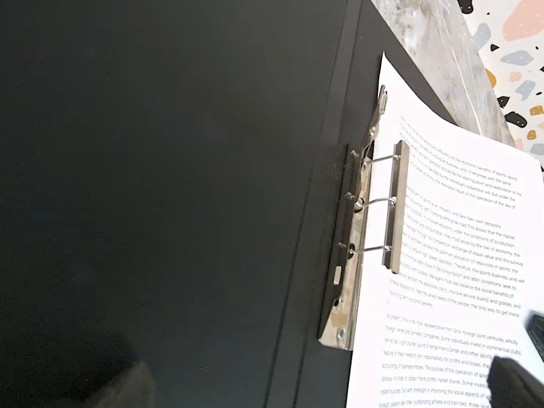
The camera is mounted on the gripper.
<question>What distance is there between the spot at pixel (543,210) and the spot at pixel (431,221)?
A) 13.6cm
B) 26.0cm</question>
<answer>A</answer>
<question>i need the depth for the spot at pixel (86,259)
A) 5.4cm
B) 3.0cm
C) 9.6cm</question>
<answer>C</answer>
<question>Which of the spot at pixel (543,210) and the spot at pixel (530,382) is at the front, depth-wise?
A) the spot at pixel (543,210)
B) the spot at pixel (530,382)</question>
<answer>B</answer>
